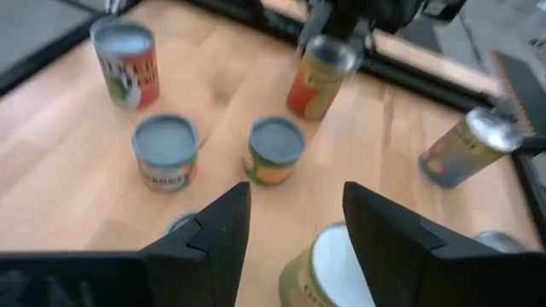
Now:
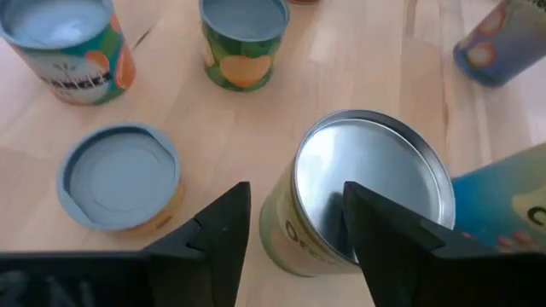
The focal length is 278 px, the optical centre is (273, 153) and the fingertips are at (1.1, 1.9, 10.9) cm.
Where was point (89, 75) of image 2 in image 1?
[176, 175]
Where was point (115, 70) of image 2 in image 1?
[191, 171]
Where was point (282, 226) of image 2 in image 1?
[301, 288]
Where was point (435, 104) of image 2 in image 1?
[406, 199]
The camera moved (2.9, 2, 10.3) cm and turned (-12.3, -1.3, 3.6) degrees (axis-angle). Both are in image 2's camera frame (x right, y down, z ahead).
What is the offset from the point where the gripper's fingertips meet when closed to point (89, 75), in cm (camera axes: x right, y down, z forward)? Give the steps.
Same point in image 1: (176, 175)
Lens distortion: small
With the camera's turn undone = (176, 175) rotated by (12.3, 1.3, -3.6) degrees = (182, 121)
Disparity in x = 182 - 89 = 93 px
Pixels from centre = 182 - 273 = -91 px
Depth = (focal length * move right - pixels from centre * move ahead) / disparity = (278 * 2.9 - (-91) * 10.3) / 93 = (806.2 - (-937.3)) / 93 = 1743.5 / 93 = 18.7 cm
Right of the camera ~ -12.6 cm
Down from the camera ~ -5.3 cm
Offset = (right, down, depth) - fingertips = (-12.6, -5.3, 18.7) - (1.1, 1.9, 10.9) = (-13.7, -7.2, 7.8) cm
Is that point where the fingertips would close? no
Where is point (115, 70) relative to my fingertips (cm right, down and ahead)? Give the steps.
Same point in image 1: (191, 171)
Lens distortion: small
With the camera's turn undone = (191, 171) rotated by (12.3, 1.3, -3.6) degrees = (197, 116)
Disparity in x = 197 - 115 = 82 px
Pixels from centre = 197 - 273 = -76 px
Depth = (focal length * move right - pixels from centre * move ahead) / disparity = (278 * 2.9 - (-76) * 10.3) / 82 = (806.2 - (-782.8)) / 82 = 1589 / 82 = 19.4 cm
Right of the camera = (x - centre x) * depth / focal length = (115 - 273) * 19.4 / 278 = -11.0 cm
Down from the camera = (y - centre y) * depth / focal length = (70 - 153) * 19.4 / 278 = -5.8 cm
Offset = (right, down, depth) - fingertips = (-11.0, -5.8, 19.4) - (1.1, 1.9, 10.9) = (-12.1, -7.7, 8.5) cm
Is that point where the fingertips would close? no
